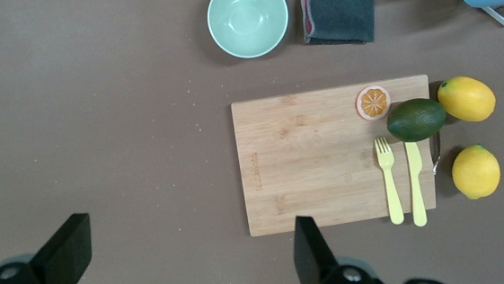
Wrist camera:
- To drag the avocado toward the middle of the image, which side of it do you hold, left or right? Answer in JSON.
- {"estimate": "left"}
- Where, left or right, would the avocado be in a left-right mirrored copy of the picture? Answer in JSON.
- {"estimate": "left"}
